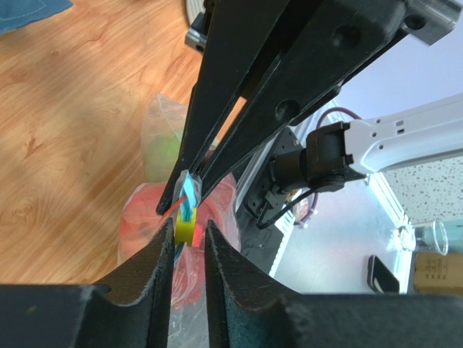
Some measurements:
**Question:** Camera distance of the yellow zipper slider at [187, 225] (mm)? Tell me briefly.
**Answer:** The camera is 138 millimetres from the yellow zipper slider at [187, 225].

